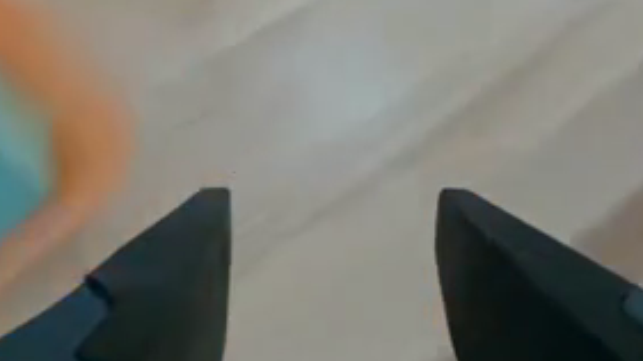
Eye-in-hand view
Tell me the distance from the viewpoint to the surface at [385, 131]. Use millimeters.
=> 275 millimeters
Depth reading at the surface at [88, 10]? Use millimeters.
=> 231 millimeters
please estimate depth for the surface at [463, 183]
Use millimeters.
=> 289 millimeters
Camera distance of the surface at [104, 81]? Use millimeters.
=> 235 millimeters
